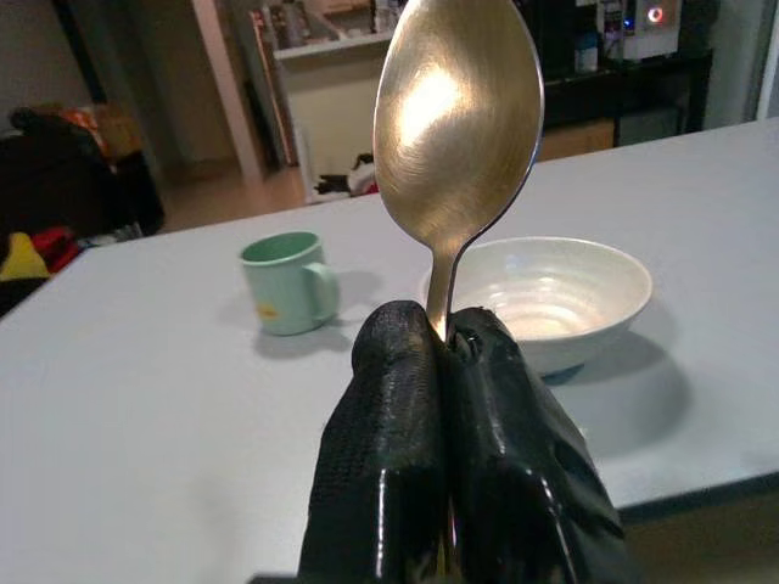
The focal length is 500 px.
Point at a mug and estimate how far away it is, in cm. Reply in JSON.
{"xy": [289, 282], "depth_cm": 44.1}
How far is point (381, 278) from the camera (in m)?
0.530
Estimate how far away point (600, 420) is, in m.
0.310
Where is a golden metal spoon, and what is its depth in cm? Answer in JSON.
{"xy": [455, 104], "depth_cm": 11.5}
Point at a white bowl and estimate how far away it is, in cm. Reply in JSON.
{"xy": [551, 296], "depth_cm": 38.8}
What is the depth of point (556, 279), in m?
0.392
